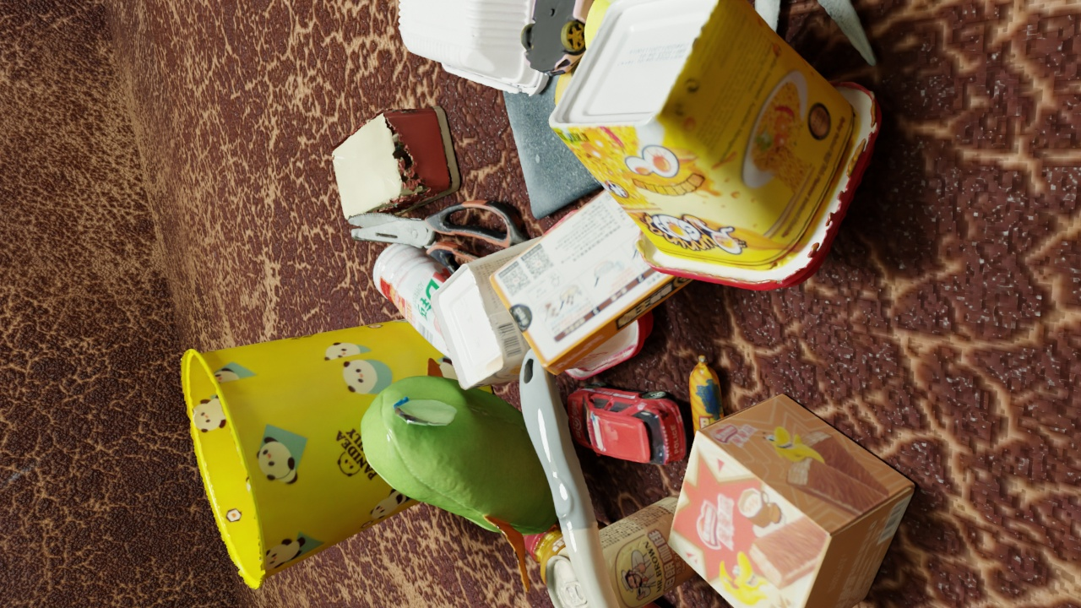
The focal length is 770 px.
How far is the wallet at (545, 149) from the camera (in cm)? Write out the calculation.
Opposite edges: (505, 92), (550, 214)
Physical size ≈ 10.0 cm
Size in pixels = sqrt((550 - 505)^2 + (214 - 92)^2) = 130 px
Distance = focal length * physical size / size in pixels = 770 * 10.0 / 130 = 59.2 cm
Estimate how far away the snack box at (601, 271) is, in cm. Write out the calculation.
Opposite edges: (514, 321), (640, 231)
Physical size ≈ 9.5 cm
Size in pixels = sqrt((640 - 514)^2 + (321 - 231)^2) = 155 px
Distance = focal length * physical size / size in pixels = 770 * 9.5 / 155 = 47.2 cm
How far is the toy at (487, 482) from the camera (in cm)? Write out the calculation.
Opposite edges: (395, 383), (571, 516)
Physical size ≈ 17.2 cm
Size in pixels = sqrt((571 - 395)^2 + (516 - 383)^2) = 221 px
Distance = focal length * physical size / size in pixels = 770 * 17.2 / 221 = 59.9 cm
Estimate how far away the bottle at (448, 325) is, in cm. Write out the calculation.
Opposite edges: (380, 254), (516, 253)
Physical size ≈ 13.3 cm
Size in pixels = sqrt((516 - 380)^2 + (254 - 253)^2) = 136 px
Distance = focal length * physical size / size in pixels = 770 * 13.3 / 136 = 75.3 cm
